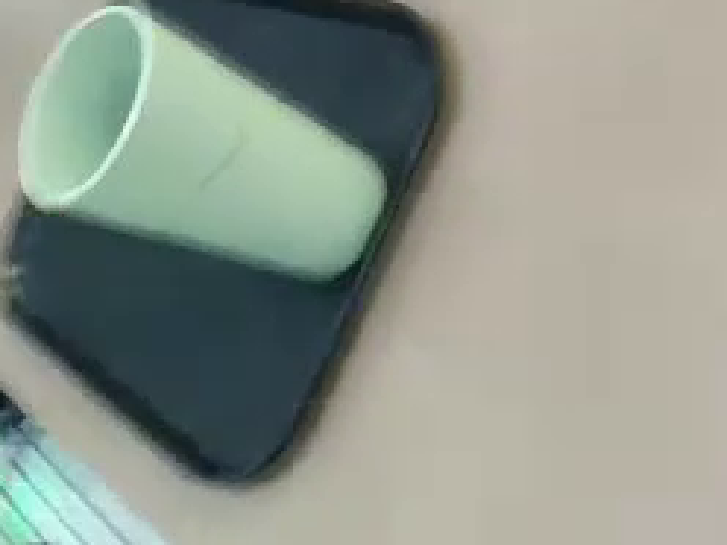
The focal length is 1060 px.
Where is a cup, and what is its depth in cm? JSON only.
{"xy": [148, 136], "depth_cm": 39.8}
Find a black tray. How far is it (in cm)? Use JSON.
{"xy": [212, 353], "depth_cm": 57.3}
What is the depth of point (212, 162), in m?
0.426
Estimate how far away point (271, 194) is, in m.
0.457
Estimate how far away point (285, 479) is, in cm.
51.8
